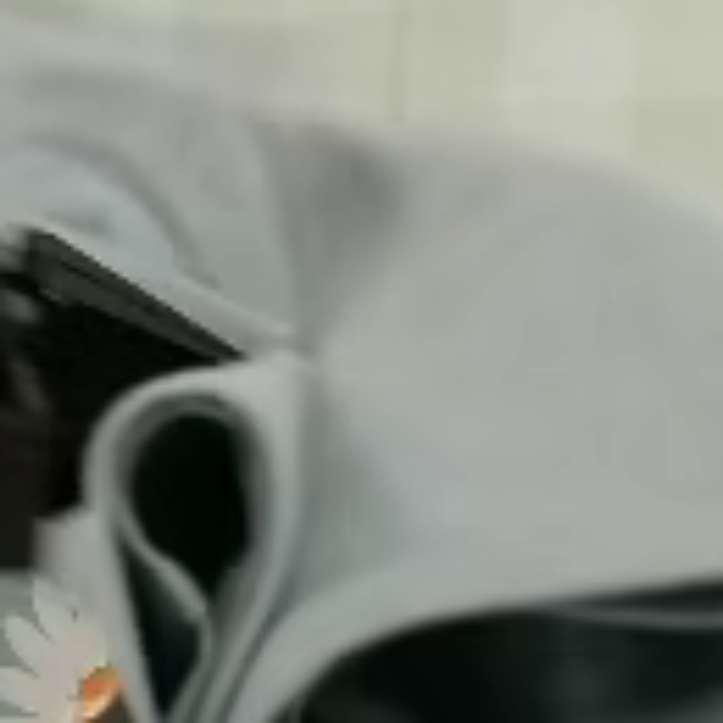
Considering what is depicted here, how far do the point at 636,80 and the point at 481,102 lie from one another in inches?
1.83

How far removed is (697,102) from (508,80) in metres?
0.057

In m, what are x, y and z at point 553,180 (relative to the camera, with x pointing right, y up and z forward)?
(0.057, 0.054, 0.403)

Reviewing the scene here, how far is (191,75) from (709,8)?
17.0 centimetres

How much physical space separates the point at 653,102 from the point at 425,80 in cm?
7.1

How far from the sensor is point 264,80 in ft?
1.464

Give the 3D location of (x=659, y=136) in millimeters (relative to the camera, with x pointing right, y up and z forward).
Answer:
(86, 65, 397)

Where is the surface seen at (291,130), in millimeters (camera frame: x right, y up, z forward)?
(-24, 78, 438)

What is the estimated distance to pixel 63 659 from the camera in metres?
0.454

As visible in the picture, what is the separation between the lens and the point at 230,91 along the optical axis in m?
0.450

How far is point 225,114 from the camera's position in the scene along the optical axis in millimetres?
448

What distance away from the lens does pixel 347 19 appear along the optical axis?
436 millimetres

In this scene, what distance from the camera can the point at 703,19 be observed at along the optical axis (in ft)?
1.300

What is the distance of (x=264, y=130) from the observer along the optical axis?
44.2cm

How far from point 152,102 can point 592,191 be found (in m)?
0.160

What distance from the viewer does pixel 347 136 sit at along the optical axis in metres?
0.431

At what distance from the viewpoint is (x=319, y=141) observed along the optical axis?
0.433 meters

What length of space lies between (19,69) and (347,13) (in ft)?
0.430
